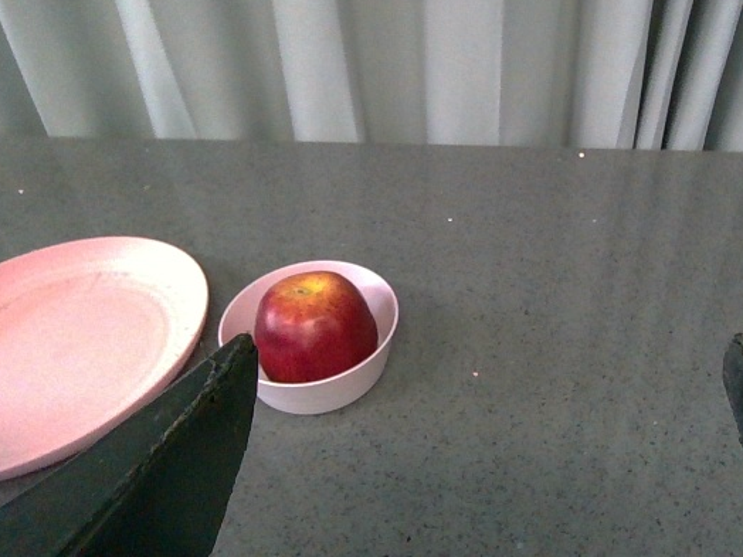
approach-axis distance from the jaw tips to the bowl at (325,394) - 173 mm
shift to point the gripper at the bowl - left 82 mm, down 197 mm
